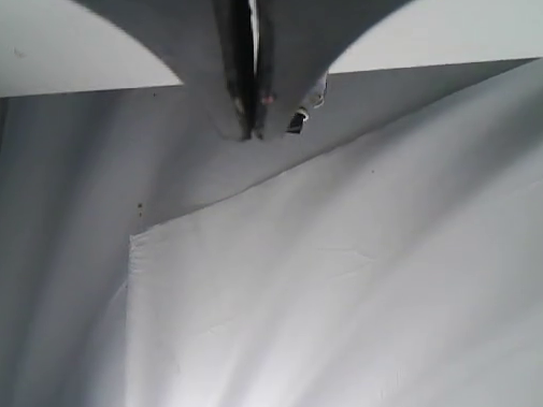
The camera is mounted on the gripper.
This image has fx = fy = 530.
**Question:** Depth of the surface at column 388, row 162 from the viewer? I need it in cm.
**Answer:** about 94.4 centimetres

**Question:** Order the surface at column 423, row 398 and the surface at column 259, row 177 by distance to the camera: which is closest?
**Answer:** the surface at column 423, row 398

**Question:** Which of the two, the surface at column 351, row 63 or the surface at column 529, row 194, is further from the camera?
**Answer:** the surface at column 529, row 194

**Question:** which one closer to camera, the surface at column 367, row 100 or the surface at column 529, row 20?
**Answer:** the surface at column 529, row 20

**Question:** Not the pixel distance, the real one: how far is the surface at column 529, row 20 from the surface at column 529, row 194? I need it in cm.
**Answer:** about 33.8 centimetres

